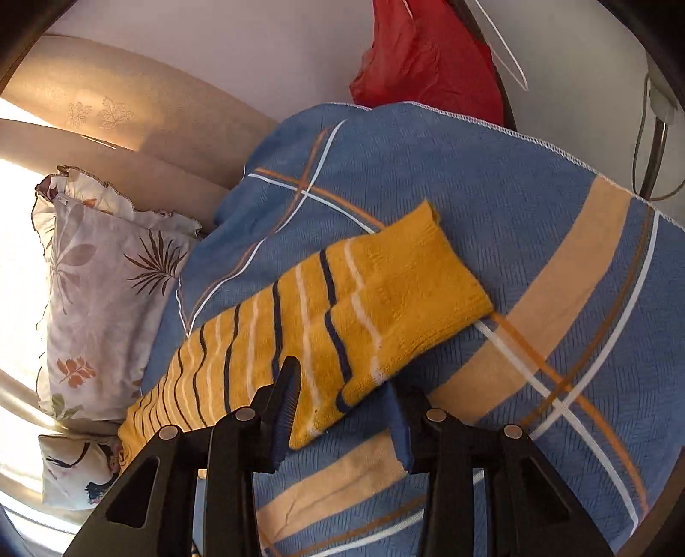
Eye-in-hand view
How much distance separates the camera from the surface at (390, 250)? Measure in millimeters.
roughly 121mm
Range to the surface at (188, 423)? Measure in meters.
roughly 0.166m
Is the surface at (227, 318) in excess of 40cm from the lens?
no
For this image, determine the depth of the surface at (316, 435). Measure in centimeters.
roughly 11.2cm
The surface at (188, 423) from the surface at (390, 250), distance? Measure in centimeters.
roughly 19.5cm
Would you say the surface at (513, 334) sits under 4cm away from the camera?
no
